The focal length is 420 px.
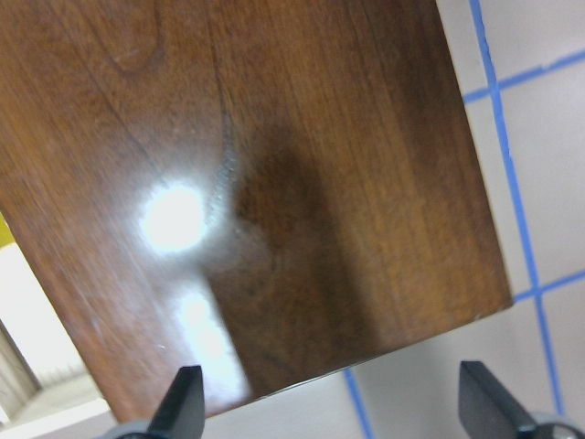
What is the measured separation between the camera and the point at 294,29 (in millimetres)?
226

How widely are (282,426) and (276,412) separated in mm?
21

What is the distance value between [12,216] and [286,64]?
17.3 centimetres

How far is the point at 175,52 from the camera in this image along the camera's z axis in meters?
0.224

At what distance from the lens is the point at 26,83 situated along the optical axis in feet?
0.724

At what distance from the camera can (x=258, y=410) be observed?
51.4 cm

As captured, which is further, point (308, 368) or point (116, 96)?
point (308, 368)

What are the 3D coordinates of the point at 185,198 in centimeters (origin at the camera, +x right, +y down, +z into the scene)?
(-6.3, -1.3, 24.2)

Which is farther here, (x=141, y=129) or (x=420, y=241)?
(x=420, y=241)

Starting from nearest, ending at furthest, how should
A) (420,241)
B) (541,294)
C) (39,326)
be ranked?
(420,241) → (39,326) → (541,294)

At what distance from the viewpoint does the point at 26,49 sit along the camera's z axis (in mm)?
217

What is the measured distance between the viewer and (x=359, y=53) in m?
0.232

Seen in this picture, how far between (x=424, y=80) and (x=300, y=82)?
0.228 ft

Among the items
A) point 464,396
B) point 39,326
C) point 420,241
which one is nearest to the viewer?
point 464,396

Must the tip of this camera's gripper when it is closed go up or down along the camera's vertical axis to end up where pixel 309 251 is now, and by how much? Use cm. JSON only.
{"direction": "up", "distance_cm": 3.9}

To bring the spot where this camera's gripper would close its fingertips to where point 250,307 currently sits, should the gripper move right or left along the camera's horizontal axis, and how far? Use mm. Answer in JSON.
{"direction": "left", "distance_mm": 40}

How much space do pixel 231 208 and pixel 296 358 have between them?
0.346ft

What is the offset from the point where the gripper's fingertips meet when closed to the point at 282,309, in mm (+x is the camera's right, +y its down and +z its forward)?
(-20, -3, 103)

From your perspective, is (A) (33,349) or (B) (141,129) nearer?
(B) (141,129)

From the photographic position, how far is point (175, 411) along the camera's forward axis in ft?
0.382

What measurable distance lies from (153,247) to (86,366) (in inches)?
3.44

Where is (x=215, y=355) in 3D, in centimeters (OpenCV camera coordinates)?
(-5.0, 8.4, 26.6)

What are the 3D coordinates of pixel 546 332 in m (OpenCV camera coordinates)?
(0.306, 0.135, 0.515)

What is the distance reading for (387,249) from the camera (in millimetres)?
259

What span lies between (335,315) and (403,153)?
10.8 cm

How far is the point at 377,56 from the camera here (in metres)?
0.232

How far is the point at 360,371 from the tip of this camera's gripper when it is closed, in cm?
37.7
